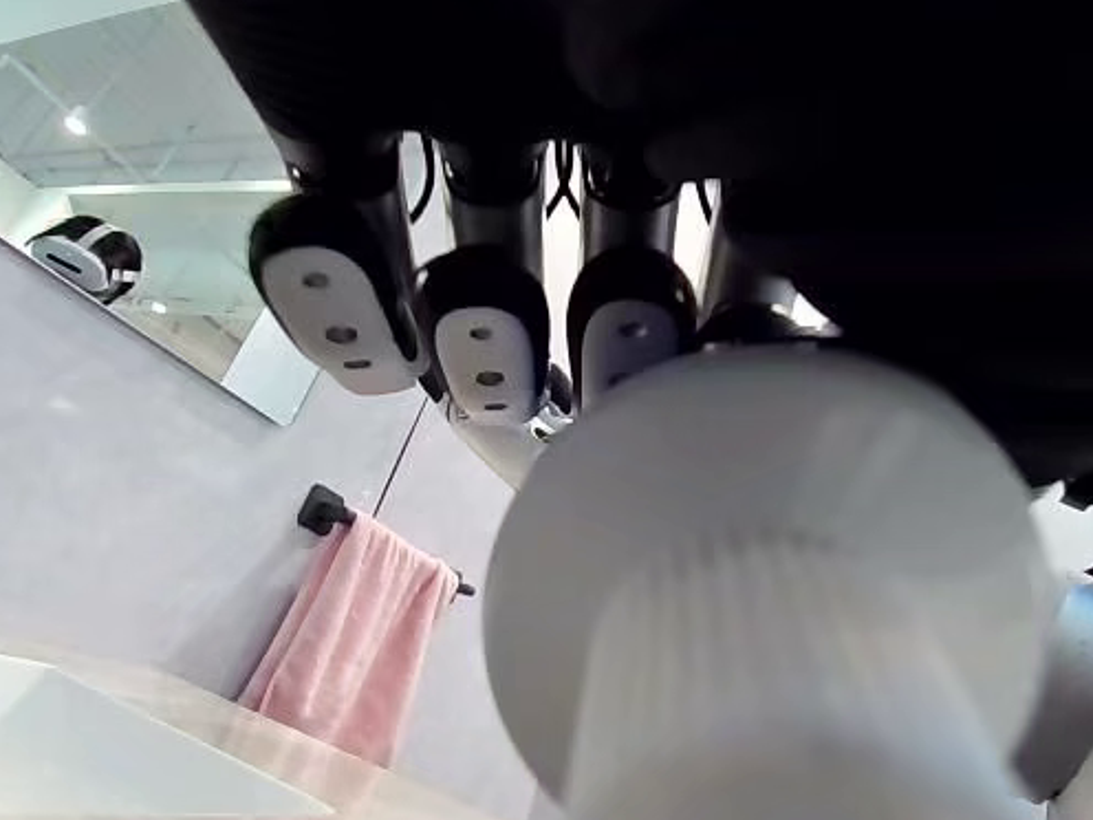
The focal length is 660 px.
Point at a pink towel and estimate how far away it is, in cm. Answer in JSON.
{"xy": [336, 677], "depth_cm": 81.6}
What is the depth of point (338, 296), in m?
0.096
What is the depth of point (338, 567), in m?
0.838
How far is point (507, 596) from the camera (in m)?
0.080
